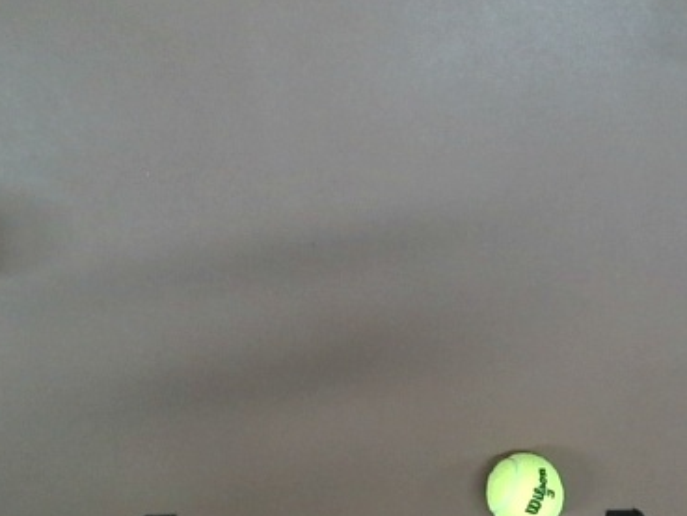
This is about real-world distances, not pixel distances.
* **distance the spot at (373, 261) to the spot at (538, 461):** 23.1 centimeters
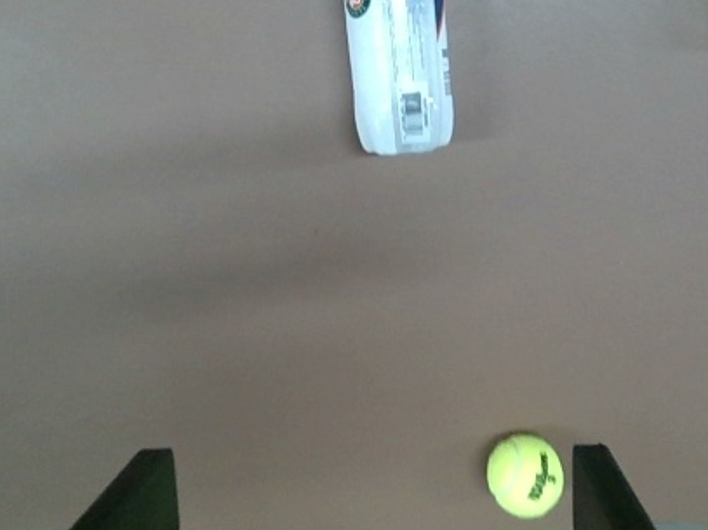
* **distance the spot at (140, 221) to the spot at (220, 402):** 18.4 centimeters
